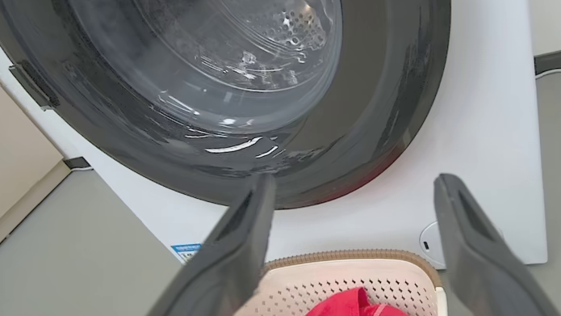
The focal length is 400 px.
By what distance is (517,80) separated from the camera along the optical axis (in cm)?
33.8

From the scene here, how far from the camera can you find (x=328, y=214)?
550mm

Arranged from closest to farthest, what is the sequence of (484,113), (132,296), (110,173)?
(484,113), (110,173), (132,296)

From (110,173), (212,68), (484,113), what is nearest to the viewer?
(484,113)

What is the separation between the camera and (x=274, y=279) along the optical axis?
57.3cm

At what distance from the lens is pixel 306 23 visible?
40.6cm

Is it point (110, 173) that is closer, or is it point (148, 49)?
point (148, 49)

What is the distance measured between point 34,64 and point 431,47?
434mm

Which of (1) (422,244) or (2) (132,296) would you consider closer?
(1) (422,244)

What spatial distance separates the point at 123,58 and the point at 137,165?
5.31 inches

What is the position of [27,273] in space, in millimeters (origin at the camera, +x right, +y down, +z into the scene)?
(-633, 289, 1136)

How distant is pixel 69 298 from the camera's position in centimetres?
97.1

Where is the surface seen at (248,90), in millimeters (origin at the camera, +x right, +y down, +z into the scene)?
(-37, -79, 478)

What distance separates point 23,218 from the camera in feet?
4.480

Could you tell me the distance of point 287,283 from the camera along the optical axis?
574 millimetres

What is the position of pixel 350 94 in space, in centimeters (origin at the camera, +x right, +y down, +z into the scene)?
(6.8, -6.0, 37.6)

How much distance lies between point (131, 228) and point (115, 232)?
0.052 meters

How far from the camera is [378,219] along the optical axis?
20.81 inches

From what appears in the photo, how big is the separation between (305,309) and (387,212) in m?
0.184

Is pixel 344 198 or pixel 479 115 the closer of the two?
pixel 479 115

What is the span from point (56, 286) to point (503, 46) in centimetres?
107.4

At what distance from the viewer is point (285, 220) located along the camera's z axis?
1.918ft

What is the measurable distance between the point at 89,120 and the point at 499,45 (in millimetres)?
470
